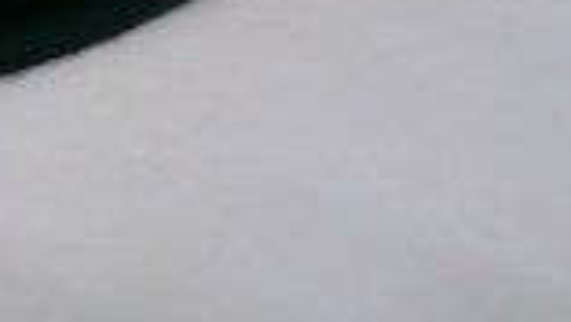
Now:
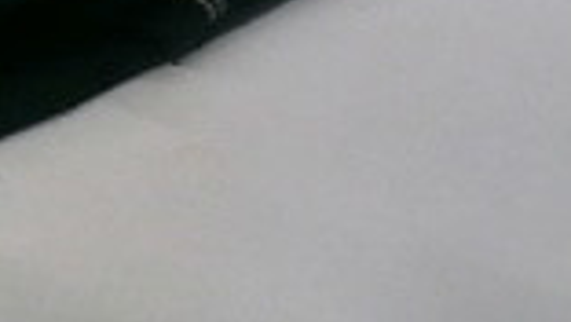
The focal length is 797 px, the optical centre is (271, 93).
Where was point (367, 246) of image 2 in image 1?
[425, 91]
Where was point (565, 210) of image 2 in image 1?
out of view
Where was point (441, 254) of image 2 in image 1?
[486, 96]
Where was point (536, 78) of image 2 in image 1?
out of view
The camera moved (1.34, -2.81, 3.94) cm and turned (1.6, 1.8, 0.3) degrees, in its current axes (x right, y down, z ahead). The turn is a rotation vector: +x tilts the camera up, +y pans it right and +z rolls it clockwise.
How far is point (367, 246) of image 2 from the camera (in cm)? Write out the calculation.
Match in image 1: (425, 91)
Lens distortion: small
Without the rotation = (425, 91) rotated by (-1.6, -1.8, -0.3) degrees = (399, 112)
Shift in y = 112 - 246 = -134 px
Pixels from centre = 112 - 93 = 19 px
Depth = (focal length * move down - pixels from centre * move ahead) / shift = (797 * (-2.81) - 19 * 3.94) / (-134) = (-2239.57 - 74.86) / (-134) = -2314.43 / (-134) = 17.3 cm
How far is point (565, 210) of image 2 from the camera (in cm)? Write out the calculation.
Match in image 1: out of view, so can't triangulate
Depth by eye ~ 18.2 cm
